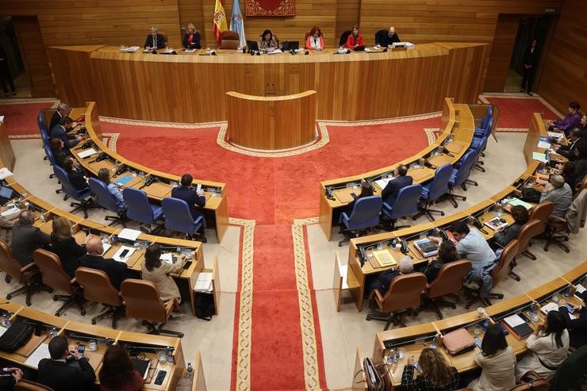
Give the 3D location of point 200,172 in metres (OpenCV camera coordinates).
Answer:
(-1.95, -0.48, 9.81)

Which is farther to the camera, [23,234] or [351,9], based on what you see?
[351,9]

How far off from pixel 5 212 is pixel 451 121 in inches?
337

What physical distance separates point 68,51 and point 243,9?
484 centimetres

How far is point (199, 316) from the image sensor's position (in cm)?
619

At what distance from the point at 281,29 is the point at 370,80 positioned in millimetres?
3580

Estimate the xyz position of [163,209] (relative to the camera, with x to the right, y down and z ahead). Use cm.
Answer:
(-200, 22, 718)

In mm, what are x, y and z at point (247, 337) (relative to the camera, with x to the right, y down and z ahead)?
(-590, 1805, 5961)

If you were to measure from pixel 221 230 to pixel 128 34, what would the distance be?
846 centimetres

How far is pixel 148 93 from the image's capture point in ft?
38.5

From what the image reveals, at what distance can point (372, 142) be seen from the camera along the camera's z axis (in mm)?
11164

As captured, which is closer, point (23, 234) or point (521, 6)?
point (23, 234)

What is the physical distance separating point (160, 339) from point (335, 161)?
630cm

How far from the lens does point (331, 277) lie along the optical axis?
7.01 meters

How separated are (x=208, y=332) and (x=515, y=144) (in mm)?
8905

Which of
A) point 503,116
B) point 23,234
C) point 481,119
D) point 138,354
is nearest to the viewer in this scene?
point 138,354

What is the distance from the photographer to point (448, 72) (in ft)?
41.1

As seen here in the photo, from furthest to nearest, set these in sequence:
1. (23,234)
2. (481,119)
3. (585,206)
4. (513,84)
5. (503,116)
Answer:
1. (513,84)
2. (503,116)
3. (481,119)
4. (585,206)
5. (23,234)

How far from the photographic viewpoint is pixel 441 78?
12.5m

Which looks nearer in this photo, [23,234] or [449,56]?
[23,234]

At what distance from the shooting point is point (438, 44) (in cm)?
1302

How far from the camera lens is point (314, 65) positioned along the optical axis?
11.4m

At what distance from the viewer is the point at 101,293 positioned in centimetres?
569
